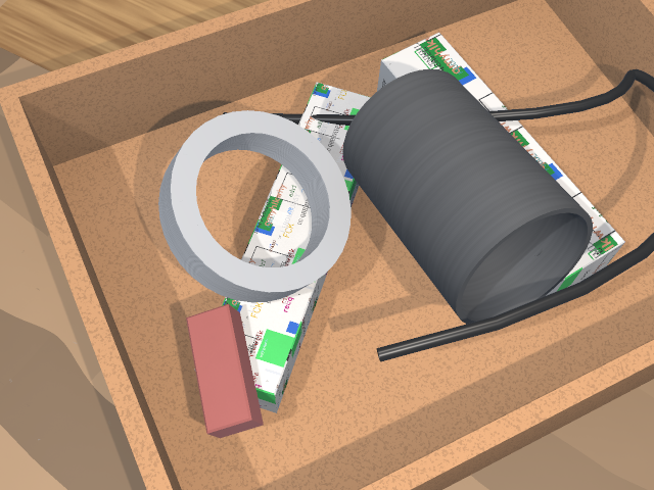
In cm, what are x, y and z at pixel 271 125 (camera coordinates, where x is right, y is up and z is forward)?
(-3.1, 6.6, 43.9)

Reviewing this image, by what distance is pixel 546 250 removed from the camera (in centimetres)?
41.6

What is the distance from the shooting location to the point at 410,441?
44.6cm

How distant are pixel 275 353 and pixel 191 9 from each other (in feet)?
0.961

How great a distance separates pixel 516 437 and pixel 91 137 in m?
0.320

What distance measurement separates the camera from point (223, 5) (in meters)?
0.595

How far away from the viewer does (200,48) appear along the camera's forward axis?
1.614 ft

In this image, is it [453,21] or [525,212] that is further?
[453,21]

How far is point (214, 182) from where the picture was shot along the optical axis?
0.521 m

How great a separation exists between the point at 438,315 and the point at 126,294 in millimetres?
189

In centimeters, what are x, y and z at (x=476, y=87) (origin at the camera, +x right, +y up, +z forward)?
(9.7, 10.2, 51.4)

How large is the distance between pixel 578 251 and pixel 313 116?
0.191 metres

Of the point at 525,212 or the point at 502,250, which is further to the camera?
the point at 502,250

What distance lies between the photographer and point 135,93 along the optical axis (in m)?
0.499

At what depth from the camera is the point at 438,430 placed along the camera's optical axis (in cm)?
45.0

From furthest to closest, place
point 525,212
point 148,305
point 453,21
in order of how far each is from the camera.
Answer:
point 453,21
point 148,305
point 525,212

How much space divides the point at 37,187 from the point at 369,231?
19.9 cm

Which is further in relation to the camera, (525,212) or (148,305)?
(148,305)

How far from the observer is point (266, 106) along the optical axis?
550 mm

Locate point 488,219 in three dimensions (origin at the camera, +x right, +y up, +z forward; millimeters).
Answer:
(73, 11, 357)

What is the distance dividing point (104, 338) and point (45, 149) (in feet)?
0.553

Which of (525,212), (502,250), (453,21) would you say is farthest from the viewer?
(453,21)

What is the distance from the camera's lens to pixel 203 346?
41.6cm
